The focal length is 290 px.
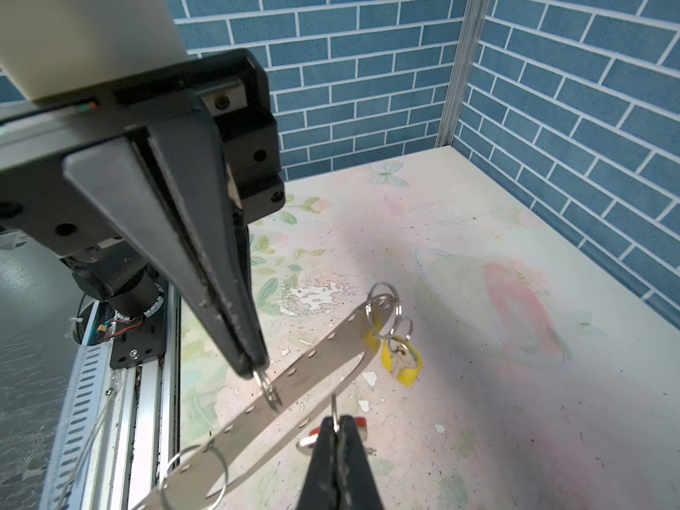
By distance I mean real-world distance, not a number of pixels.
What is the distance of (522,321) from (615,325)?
136 millimetres

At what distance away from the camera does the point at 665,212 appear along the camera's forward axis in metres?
0.443

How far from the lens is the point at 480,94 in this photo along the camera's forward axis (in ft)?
2.340

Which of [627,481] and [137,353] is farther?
[137,353]

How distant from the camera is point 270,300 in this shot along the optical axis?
0.470 metres

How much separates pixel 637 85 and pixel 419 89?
1.337 ft

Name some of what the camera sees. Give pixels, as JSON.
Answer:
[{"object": "grey perforated strap keyring", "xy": [317, 361]}]

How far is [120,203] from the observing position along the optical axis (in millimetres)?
77

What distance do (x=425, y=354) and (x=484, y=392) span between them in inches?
3.30

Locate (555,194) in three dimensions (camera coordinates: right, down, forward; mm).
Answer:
(435, -114, 595)

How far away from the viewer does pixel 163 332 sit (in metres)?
0.423

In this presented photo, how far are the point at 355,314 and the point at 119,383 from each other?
0.430 m

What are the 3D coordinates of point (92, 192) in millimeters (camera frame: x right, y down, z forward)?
(-66, -15, 76)

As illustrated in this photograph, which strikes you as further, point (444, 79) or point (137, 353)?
point (444, 79)

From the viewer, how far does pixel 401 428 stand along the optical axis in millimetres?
345

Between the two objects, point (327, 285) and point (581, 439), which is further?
point (327, 285)

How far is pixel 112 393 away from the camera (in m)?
0.370

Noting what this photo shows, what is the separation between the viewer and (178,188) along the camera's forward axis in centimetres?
8.4
